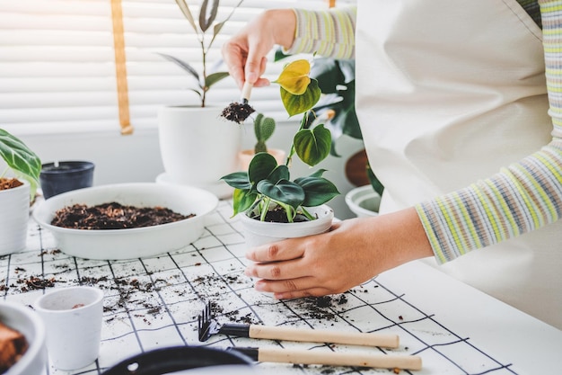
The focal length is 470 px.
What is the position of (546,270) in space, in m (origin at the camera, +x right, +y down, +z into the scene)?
(0.42, 0.13, 0.74)

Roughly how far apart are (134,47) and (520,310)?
122 centimetres

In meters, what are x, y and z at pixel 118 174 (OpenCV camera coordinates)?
(-0.49, -0.04, 1.41)

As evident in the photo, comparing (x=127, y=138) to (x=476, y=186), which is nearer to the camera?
(x=476, y=186)

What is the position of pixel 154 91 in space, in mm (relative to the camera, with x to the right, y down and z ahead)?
(-393, -299, 1457)

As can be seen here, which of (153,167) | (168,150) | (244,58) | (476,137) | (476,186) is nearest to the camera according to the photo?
(476,186)

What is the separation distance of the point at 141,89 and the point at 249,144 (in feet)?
1.24

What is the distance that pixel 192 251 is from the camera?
0.90 meters

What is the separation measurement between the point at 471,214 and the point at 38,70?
1.20 m

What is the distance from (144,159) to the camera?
143cm

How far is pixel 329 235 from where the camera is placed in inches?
26.8

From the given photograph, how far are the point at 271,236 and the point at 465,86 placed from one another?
42 cm

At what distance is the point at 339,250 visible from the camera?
2.21ft

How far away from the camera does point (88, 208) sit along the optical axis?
97 centimetres

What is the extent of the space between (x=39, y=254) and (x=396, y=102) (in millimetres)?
725

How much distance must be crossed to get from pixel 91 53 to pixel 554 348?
51.2 inches

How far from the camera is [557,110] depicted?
2.14ft

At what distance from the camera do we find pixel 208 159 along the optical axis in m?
1.23

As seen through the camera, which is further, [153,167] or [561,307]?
[153,167]

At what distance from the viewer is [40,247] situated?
35.6 inches

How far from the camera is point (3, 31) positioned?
1.24 metres

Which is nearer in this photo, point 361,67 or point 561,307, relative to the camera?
point 561,307

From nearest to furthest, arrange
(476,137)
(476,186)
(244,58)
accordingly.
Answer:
(476,186)
(476,137)
(244,58)
